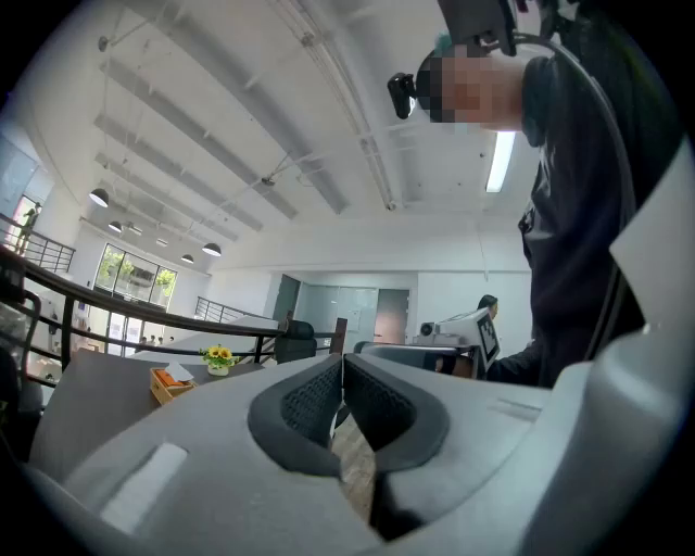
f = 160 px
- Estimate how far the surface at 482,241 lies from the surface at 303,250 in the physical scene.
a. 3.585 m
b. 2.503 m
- a.
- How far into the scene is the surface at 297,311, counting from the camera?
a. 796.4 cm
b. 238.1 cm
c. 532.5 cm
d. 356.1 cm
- c.
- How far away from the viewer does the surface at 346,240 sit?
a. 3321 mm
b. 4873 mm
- a.
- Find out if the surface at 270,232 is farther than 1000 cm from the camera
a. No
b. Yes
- a.
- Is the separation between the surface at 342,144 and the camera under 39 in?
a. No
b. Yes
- a.
